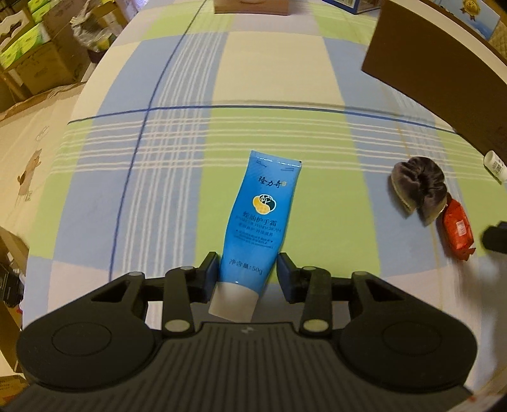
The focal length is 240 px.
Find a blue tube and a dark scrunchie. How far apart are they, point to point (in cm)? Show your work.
Blue tube: pixel (258, 219), depth ≈ 16.3 cm
Dark scrunchie: pixel (418, 187), depth ≈ 16.5 cm
Gap across the image ≈ 14.2 cm
Depth gap = 16.5 − 16.3 = 0.2 cm
Straight-line distance = √(gap across the image² + depth gap²) = √(14.2² + 0.2²) = 14.2 cm
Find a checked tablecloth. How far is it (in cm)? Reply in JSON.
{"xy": [190, 177], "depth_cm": 20.1}
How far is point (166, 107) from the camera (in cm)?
23.4
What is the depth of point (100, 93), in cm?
25.0
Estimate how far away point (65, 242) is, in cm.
17.4
